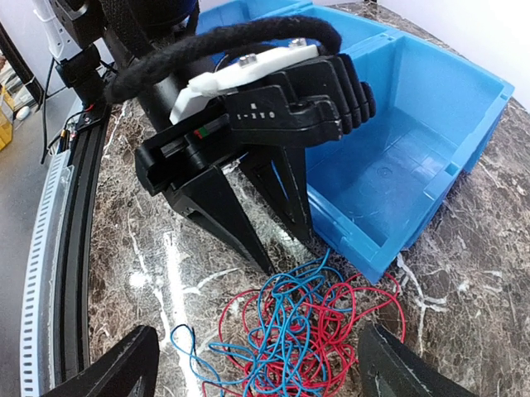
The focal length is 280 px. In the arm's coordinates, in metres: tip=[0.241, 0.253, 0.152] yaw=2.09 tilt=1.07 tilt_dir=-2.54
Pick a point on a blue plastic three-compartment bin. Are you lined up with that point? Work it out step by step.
Blue plastic three-compartment bin: at (379, 182)
Spot straight below the gripper: (283, 360)
Offset right in the picture ≈ 0.112 m
Offset up in the picture ≈ 0.169 m
Picture right, in the arm's axes = (cos(yaw), sin(yaw)) = (cos(2.09), sin(2.09)) = (-0.496, 0.868)
Picture up, in the arm's axes = (-sin(yaw), cos(yaw)) = (-0.868, -0.496)
Move = offset right × picture right + offset up × picture up = 0.112 × (-0.496, 0.868) + 0.169 × (-0.868, -0.496) = (-0.202, 0.013) m
Target = tip + move = (0.241, 0.253) + (-0.202, 0.013) = (0.039, 0.266) m
Length of the move = √((-0.202)² + 0.013²) = 0.202 m
Lined up (within 0.02 m)? 0.202 ≥ 0.02, so no
